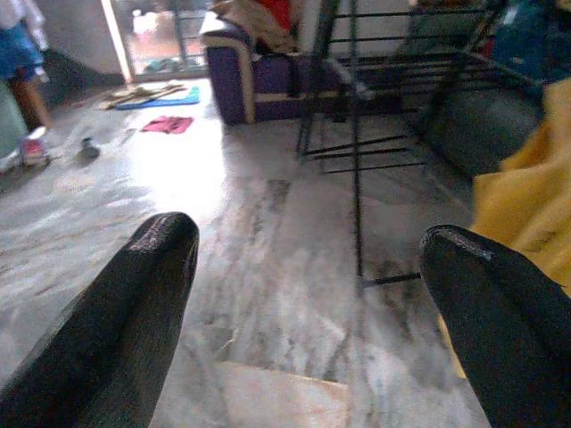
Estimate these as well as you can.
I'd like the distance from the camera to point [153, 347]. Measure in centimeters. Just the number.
7.1
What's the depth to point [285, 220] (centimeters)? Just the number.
130.8
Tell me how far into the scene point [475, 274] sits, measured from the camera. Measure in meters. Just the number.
0.078
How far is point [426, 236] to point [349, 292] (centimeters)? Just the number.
98.5
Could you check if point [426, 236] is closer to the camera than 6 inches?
yes
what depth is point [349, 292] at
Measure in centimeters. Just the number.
105.0
